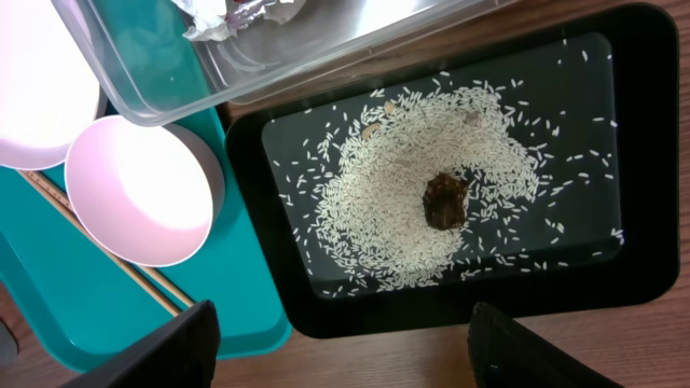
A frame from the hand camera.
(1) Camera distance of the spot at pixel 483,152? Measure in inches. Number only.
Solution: 9.9
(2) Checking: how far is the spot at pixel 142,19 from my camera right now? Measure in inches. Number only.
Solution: 8.5
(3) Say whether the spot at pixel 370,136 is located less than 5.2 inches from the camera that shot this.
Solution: no
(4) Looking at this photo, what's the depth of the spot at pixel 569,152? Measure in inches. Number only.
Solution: 9.6
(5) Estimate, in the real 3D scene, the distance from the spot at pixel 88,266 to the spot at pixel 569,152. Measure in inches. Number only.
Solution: 17.6
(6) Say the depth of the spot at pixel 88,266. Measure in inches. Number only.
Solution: 14.0
